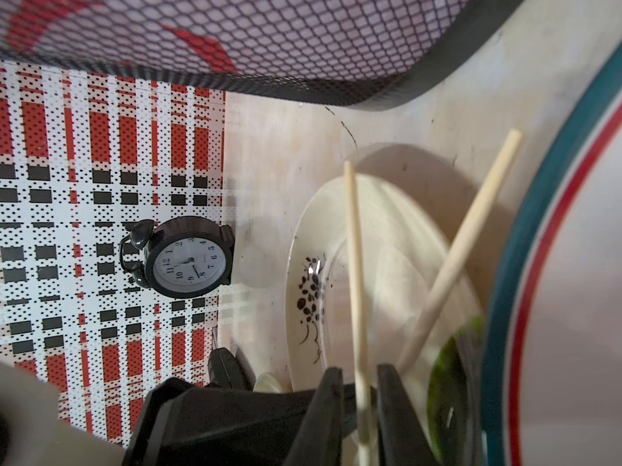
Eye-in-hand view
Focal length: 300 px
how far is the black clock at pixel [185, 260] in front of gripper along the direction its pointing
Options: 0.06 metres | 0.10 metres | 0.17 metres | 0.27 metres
0.27 metres
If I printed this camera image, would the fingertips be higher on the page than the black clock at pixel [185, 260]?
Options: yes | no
no
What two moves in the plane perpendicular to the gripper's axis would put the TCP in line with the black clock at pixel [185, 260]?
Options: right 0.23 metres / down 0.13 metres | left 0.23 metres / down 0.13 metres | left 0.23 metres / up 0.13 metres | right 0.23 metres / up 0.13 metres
left 0.23 metres / down 0.13 metres
